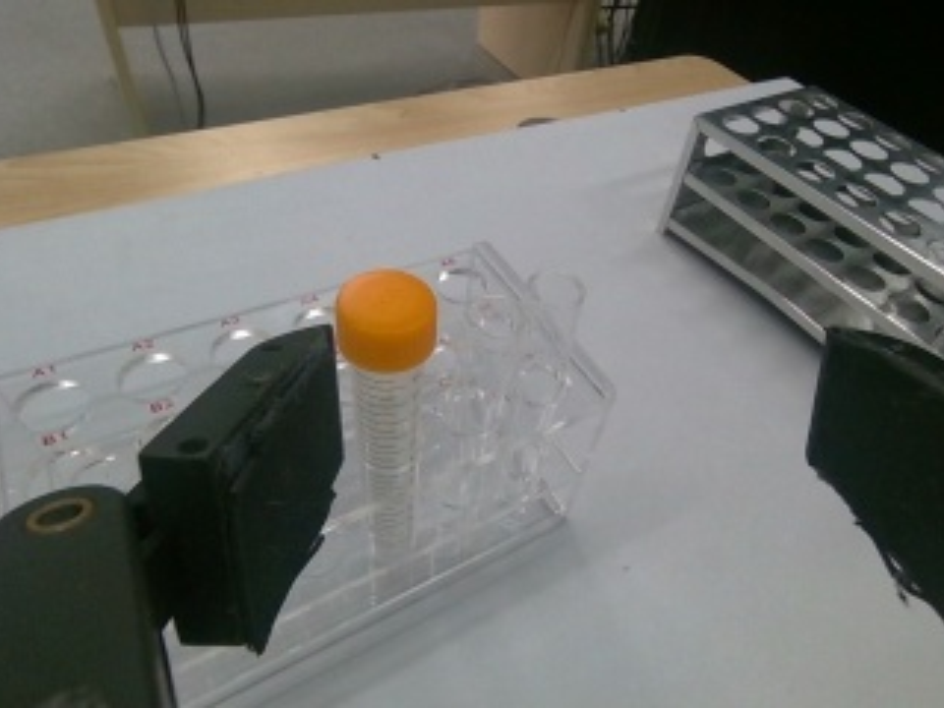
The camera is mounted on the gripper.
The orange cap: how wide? 0.019 m
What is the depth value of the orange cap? 0.130 m
